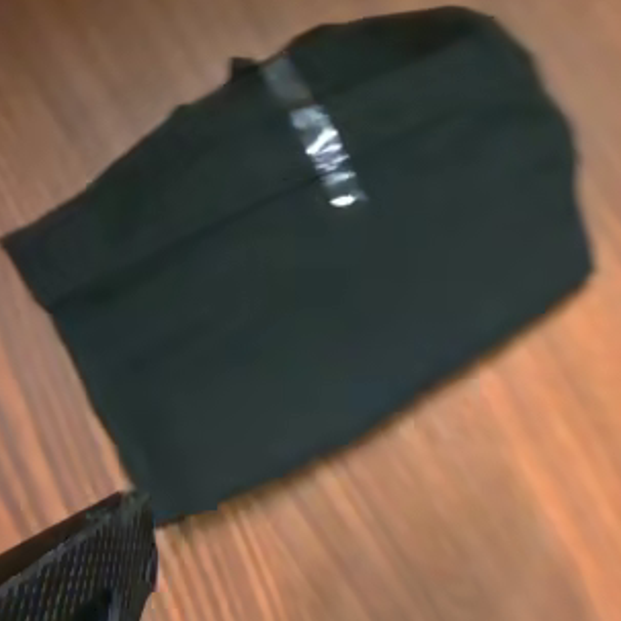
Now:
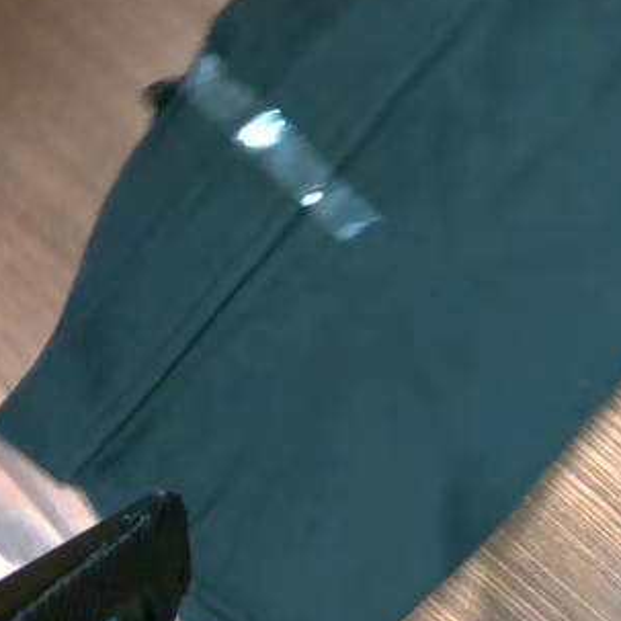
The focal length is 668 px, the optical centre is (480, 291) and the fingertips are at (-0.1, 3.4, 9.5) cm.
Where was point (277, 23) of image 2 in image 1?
[336, 60]
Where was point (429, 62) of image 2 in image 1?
[427, 123]
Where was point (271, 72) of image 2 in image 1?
[327, 86]
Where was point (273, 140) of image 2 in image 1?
[314, 125]
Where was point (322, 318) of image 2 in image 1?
[300, 251]
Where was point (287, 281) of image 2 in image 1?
[287, 218]
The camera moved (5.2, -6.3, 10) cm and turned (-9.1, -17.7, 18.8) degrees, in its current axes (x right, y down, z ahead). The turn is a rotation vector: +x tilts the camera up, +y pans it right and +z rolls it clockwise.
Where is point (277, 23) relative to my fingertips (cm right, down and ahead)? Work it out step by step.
Match in image 1: (336, 60)
Lens distortion: small
Without the rotation = (336, 60) rotated by (9.1, 17.7, -18.8) degrees = (453, -26)
Parallax in x = 453 − 277 = 176 px
Pixels from centre = 453 − 480 = -27 px
Depth = (focal length × move right − pixels from centre × move ahead) / parallax = (668 × 5.2 − (-27) × 10) / 176 = (3473.6 − (-270)) / 176 = 3743.6 / 176 = 21.3 cm
Right of the camera = (x − centre x) × depth / focal length = (277 − 480) × 21.3 / 668 = -6.5 cm
Down from the camera = (y − centre y) × depth / focal length = (23 − 291) × 21.3 / 668 = -8.5 cm
Offset = (right, down, depth) − fingertips = (-6.5, -8.5, 21.3) − (-0.1, 3.4, 9.5) = (-6.4, -11.9, 11.8) cm
Between the fingers? no
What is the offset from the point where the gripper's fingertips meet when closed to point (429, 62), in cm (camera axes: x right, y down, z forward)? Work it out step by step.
Match in image 1: (427, 123)
Lens distortion: small
Without the rotation = (427, 123) rotated by (9.1, 17.7, -18.8) degrees = (562, -3)
Parallax in x = 562 − 429 = 133 px
Pixels from centre = 562 − 480 = 82 px
Depth = (focal length × move right − pixels from centre × move ahead) / parallax = (668 × 5.2 − 82 × 10) / 133 = (3473.6 − 820) / 133 = 2653.6 / 133 = 20.0 cm
Right of the camera = (x − centre x) × depth / focal length = (429 − 480) × 20.0 / 668 = -1.5 cm
Down from the camera = (y − centre y) × depth / focal length = (62 − 291) × 20.0 / 668 = -6.9 cm
Offset = (right, down, depth) − fingertips = (-1.5, -6.9, 20.0) − (-0.1, 3.4, 9.5) = (-1.4, -10.3, 10.5) cm
Between the fingers? no
